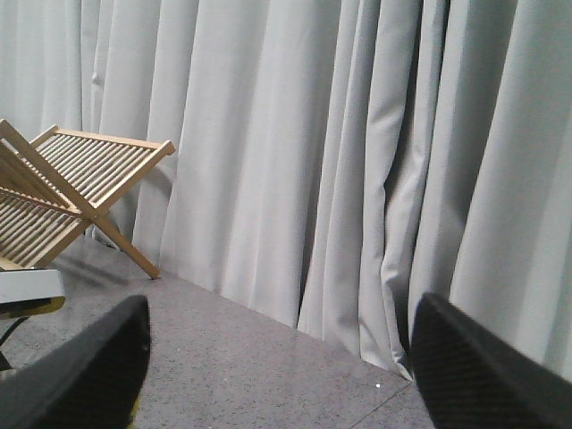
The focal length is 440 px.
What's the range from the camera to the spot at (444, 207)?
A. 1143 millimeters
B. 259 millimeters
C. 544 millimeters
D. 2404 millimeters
C. 544 millimeters
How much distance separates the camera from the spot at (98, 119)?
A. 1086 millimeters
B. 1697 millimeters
A. 1086 millimeters
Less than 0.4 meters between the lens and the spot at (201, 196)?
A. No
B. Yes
A. No
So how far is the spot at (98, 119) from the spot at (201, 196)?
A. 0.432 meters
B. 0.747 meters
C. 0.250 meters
A. 0.432 meters
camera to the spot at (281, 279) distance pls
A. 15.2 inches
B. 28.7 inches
B. 28.7 inches
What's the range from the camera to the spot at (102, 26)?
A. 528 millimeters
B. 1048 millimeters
B. 1048 millimeters
